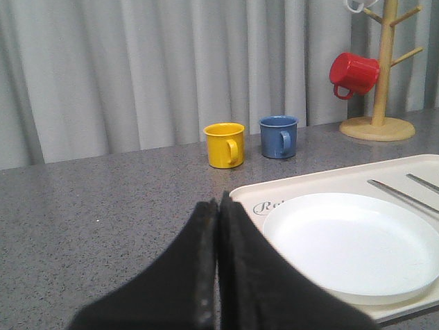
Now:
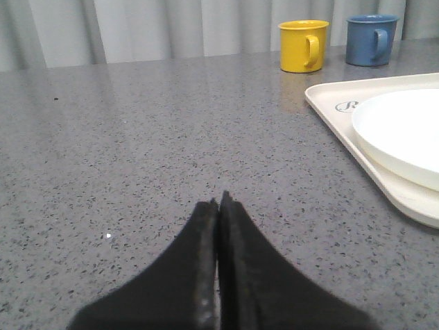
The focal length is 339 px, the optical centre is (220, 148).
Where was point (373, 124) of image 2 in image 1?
[281, 229]
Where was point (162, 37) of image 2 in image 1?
[100, 136]
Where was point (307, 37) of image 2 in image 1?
[228, 141]
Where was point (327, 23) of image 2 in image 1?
[243, 127]
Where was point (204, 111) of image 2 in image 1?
[143, 221]
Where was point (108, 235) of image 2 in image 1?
out of view
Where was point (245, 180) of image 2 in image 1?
hidden
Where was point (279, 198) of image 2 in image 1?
hidden
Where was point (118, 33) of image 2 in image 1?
[57, 135]
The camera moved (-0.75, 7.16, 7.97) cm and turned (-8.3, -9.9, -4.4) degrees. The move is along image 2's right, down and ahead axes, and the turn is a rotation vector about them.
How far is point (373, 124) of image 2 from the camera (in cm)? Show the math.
In image 1: (281, 229)
Lens distortion: small
Without the rotation = (281, 229) rotated by (8.3, 9.9, 4.4) degrees = (337, 188)
Shift in y = 188 − 124 = 64 px
Pixels from centre = 188 − 148 = 40 px
Depth = (focal length × move down − pixels from centre × move ahead) ÷ shift = (339 × 7.16 − 40 × 7.97) ÷ 64 = (2427.24 − 318.8) ÷ 64 = 2108.44 ÷ 64 = 32.9 cm
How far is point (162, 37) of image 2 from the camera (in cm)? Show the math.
In image 1: (100, 136)
Lens distortion: small
Without the rotation = (100, 136) rotated by (8.3, 9.9, 4.4) degrees = (164, 81)
Shift in y = 81 − 37 = 44 px
Pixels from centre = 81 − 148 = -67 px
Depth = (focal length × move down − pixels from centre × move ahead) ÷ shift = (339 × 7.16 − (-67) × 7.97) ÷ 44 = (2427.24 − (-533.99)) ÷ 44 = 2961.23 ÷ 44 = 67.3 cm
